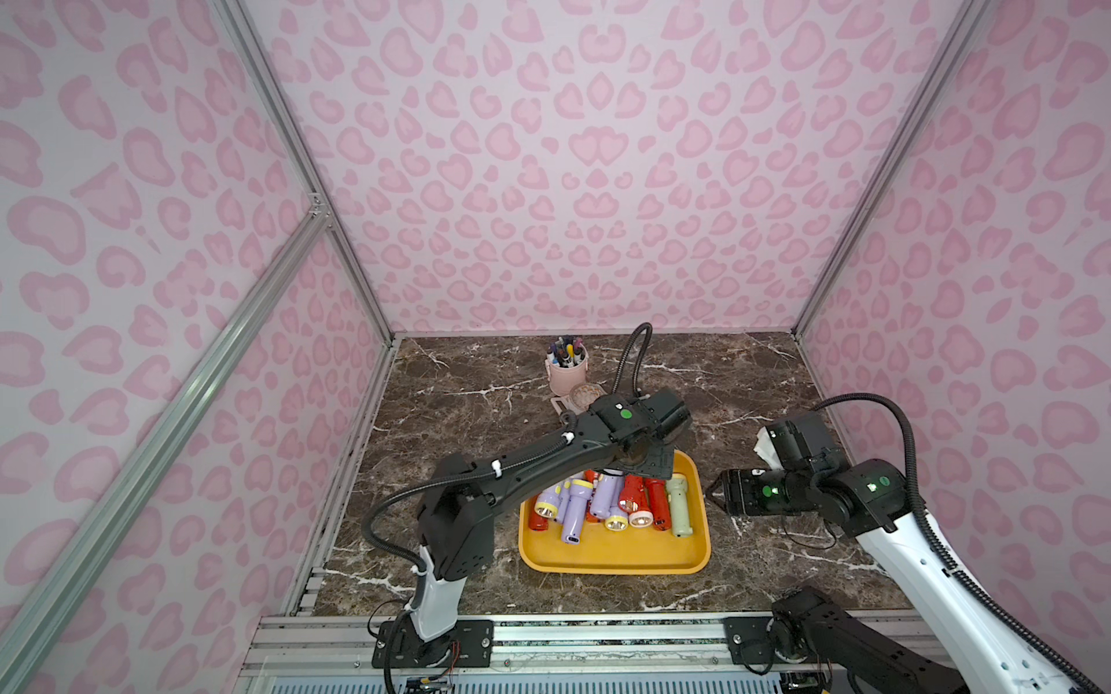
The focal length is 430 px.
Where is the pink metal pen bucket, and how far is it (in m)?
(565, 382), 1.037 m
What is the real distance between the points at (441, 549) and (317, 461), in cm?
65.0
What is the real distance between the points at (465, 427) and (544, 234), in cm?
50.1
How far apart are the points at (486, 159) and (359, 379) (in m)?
0.651
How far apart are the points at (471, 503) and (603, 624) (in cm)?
48.4
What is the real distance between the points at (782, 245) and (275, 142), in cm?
111.3
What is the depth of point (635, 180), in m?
0.945
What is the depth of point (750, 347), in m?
1.194
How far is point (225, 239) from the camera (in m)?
0.721
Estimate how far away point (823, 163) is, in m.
0.913
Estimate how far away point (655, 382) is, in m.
1.117
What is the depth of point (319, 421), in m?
0.970
